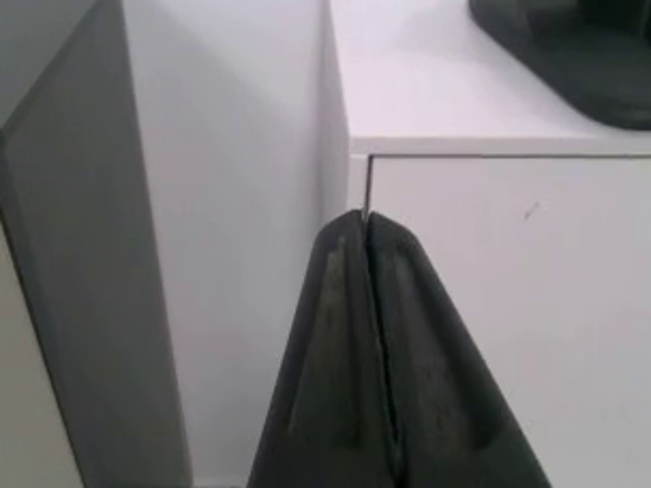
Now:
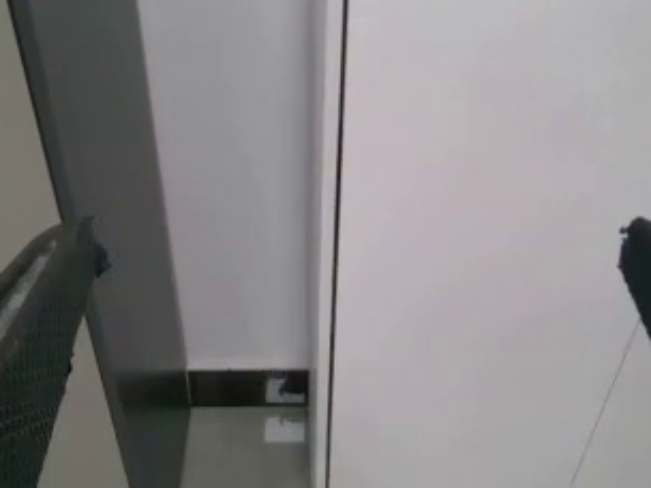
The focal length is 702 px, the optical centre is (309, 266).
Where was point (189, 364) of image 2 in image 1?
[195, 483]
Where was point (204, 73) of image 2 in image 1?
[213, 238]
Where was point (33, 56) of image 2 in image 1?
[47, 336]
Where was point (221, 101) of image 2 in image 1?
[230, 262]
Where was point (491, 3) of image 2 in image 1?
[503, 298]
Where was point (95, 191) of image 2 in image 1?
[106, 408]
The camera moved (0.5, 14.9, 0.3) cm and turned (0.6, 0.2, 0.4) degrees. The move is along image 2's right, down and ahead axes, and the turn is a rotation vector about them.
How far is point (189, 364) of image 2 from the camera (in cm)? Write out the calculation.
Match in image 1: (195, 483)
Lens distortion: small
Corrected for the turn = (195, 483) rotated by (-0.6, -0.2, -0.4) degrees = (194, 492)
Shift in y = 492 - 364 = 128 px
Pixels from centre = 492 - 266 = 226 px
Depth = (focal length * move down - pixels from centre * move ahead) / shift = (702 * 14.9 - 226 * 0.3) / 128 = (10459.8 - 67.8) / 128 = 10392 / 128 = 81.2 cm
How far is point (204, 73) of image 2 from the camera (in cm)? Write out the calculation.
Match in image 1: (213, 238)
Lens distortion: small
Corrected for the turn = (213, 238) rotated by (-0.6, -0.2, -0.4) degrees = (210, 246)
Shift in y = 246 - 73 = 173 px
Pixels from centre = 246 - 266 = -20 px
Depth = (focal length * move down - pixels from centre * move ahead) / shift = (702 * 14.9 - (-20) * 0.3) / 173 = (10459.8 - (-6)) / 173 = 10465.8 / 173 = 60.5 cm
